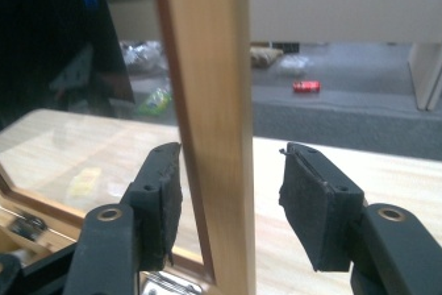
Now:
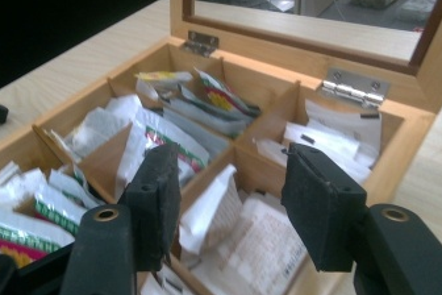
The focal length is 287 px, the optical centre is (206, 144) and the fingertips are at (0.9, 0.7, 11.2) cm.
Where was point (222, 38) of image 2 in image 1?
[48, 221]
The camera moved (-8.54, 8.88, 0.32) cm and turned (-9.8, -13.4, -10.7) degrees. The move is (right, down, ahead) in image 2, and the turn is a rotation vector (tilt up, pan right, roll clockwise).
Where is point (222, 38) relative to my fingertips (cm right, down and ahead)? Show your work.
Match in image 1: (48, 221)
Lens distortion: small
Without the rotation = (48, 221) rotated by (9.8, 13.4, 10.7) degrees = (123, 145)
Shift in y = 145 − 38 = 107 px
Pixels from centre = 145 − 144 = 1 px
Depth = (focal length × move down − pixels from centre × move ahead) / shift = (287 × 8.88 − 1 × 0.32) / 107 = (2548.56 − 0.32) / 107 = 2548.24 / 107 = 23.8 cm
Right of the camera = (x − centre x) × depth / focal length = (222 − 206) × 23.8 / 287 = 1.3 cm
Down from the camera = (y − centre y) × depth / focal length = (38 − 144) × 23.8 / 287 = -8.8 cm
From the fingertips = (right, down, depth) − fingertips = (1.3, -8.8, 23.8) − (0.9, 0.7, 11.2) = (0.4, -9.5, 12.6) cm
Between the fingers? no
